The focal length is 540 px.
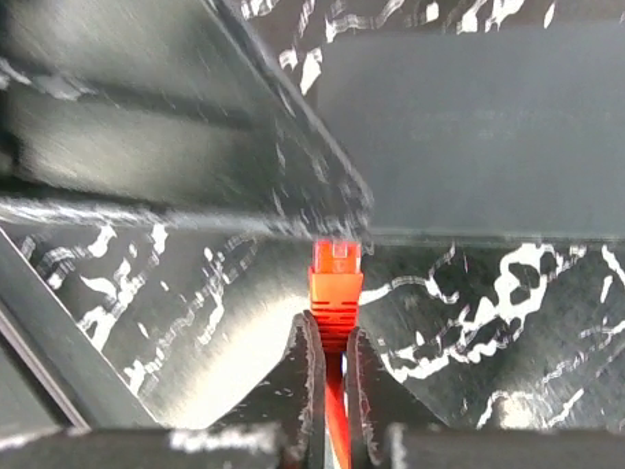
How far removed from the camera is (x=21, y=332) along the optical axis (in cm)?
31.8

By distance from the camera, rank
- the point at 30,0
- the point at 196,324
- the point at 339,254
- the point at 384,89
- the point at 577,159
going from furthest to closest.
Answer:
the point at 196,324, the point at 384,89, the point at 577,159, the point at 339,254, the point at 30,0

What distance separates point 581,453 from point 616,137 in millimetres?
229

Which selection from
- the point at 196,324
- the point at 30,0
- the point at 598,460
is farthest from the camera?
the point at 196,324

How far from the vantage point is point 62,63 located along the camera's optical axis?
0.103 m

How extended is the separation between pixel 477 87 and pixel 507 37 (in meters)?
0.027

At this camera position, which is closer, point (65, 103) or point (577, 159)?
point (65, 103)

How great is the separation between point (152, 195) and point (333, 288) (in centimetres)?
5.1

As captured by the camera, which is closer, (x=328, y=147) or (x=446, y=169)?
(x=328, y=147)

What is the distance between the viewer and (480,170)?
23.5 centimetres

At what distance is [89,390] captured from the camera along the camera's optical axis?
295 millimetres

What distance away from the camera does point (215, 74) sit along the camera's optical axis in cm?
10.9

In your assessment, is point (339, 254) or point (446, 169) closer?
point (339, 254)

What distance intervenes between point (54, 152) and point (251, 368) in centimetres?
18.4

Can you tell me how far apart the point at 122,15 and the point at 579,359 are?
22.0 cm

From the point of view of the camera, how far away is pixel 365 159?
0.252 meters

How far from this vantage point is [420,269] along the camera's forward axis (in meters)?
0.258

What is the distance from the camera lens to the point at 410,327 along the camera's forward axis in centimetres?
25.3

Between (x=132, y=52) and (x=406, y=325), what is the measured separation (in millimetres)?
185

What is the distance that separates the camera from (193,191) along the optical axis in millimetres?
115

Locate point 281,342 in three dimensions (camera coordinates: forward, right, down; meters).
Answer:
(0.269, -0.015, 0.054)

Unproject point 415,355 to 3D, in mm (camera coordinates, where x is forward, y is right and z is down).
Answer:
(249, 49, 57)

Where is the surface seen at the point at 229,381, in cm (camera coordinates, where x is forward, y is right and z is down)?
(27.2, -4.2, 7.5)
